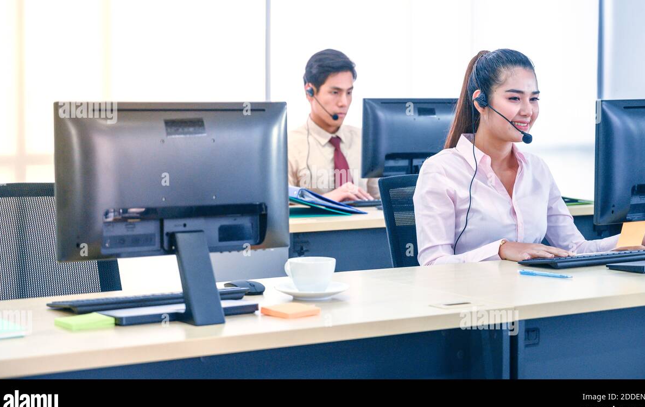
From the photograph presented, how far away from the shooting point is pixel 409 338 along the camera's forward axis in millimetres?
1661

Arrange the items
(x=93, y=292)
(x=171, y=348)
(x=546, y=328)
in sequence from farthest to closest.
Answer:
1. (x=93, y=292)
2. (x=546, y=328)
3. (x=171, y=348)

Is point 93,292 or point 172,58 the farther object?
point 172,58

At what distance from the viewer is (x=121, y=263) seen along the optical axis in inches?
174

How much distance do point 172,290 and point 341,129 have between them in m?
2.47

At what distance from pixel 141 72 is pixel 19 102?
727 millimetres

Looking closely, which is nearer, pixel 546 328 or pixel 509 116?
pixel 546 328

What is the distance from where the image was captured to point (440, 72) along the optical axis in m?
5.93

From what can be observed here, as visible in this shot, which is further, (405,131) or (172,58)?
(172,58)

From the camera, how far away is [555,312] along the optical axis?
5.25 feet

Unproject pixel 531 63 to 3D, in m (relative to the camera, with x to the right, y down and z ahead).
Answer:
(0.62, -0.42, 2.37)

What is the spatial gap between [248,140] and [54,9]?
11.2ft

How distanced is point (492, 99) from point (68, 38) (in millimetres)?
3101

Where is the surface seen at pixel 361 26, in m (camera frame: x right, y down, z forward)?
(0.27, -1.24, 5.55)

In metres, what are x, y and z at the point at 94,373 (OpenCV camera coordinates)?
(-0.39, 0.29, 1.36)

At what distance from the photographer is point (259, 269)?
124 inches

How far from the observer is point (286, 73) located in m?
5.29

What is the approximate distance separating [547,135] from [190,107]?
455cm

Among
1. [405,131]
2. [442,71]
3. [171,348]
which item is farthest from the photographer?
[442,71]

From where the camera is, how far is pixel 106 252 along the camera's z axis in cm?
157

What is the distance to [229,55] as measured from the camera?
16.7ft

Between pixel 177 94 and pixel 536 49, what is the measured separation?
2588 mm

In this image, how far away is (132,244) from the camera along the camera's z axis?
1.59 meters
